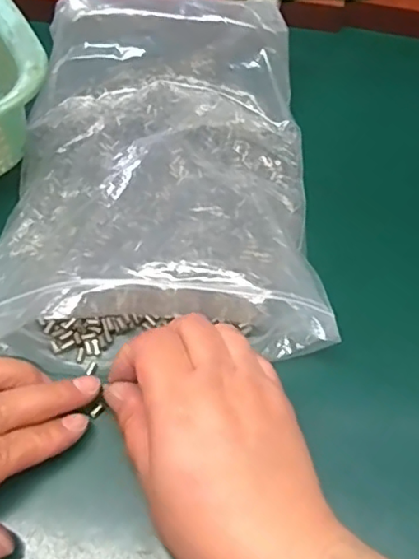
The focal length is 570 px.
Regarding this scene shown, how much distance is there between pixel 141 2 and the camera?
1.190 ft

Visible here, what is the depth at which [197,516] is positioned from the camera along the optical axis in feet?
0.759

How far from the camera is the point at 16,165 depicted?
362 millimetres

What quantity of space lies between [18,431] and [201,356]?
0.291 ft

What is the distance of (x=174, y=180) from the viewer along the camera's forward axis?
0.363 meters

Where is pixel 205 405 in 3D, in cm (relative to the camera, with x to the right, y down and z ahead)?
(-0.2, 5.2, 24.5)

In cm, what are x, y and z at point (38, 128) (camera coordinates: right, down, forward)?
(-11.6, -10.3, 37.8)

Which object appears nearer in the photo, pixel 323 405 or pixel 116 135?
pixel 323 405

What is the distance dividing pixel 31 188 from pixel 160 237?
86mm

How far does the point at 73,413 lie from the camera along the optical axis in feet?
0.937

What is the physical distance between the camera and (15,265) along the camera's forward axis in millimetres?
318

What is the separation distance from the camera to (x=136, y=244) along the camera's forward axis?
34.8 centimetres

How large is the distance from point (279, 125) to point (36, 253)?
7.43 inches

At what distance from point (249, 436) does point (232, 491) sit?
0.073 ft

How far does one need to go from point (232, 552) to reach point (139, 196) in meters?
0.211

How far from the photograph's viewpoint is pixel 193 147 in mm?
368

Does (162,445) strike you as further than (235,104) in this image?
No

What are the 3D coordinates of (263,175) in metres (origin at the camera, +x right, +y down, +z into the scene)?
(0.035, -0.068, 0.366)

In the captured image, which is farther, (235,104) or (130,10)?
(235,104)

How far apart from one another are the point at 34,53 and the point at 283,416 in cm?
23.9

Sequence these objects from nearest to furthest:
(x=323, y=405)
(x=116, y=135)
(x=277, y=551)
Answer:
(x=277, y=551)
(x=323, y=405)
(x=116, y=135)

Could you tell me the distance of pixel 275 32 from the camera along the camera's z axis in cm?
37.8

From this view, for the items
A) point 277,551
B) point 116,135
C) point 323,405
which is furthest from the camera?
point 116,135
